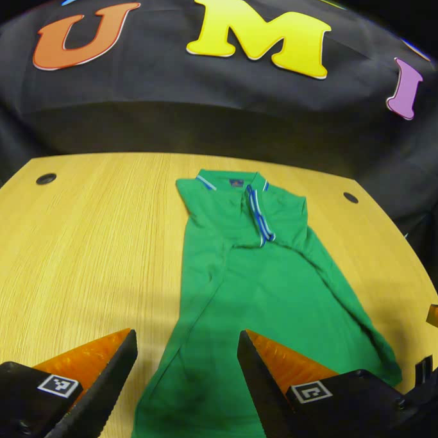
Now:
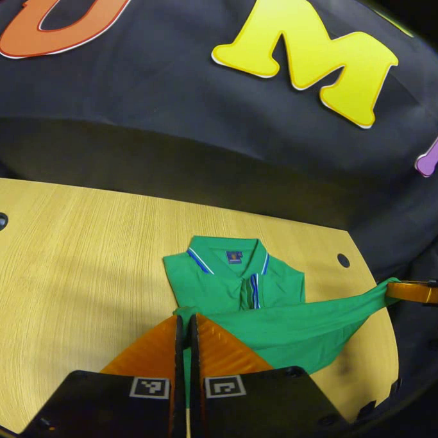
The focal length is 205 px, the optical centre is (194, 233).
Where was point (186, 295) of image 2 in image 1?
[195, 203]
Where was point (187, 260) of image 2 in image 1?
[195, 182]
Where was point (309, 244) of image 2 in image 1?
[311, 182]
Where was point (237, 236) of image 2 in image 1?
[238, 170]
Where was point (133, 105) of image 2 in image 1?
[142, 86]
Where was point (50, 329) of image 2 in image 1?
[83, 236]
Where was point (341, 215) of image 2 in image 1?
[341, 160]
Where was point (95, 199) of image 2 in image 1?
[125, 160]
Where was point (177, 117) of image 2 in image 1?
[173, 89]
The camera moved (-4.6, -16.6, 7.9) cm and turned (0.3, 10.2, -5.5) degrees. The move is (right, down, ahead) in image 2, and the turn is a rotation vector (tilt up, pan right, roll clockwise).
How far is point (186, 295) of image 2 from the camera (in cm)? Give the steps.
Same point in image 1: (195, 203)
Lens distortion: too large to triangulate
Depth ≈ 30.7 cm
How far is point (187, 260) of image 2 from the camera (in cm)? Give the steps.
Same point in image 1: (195, 182)
Lens distortion: too large to triangulate
Depth ≈ 35.4 cm
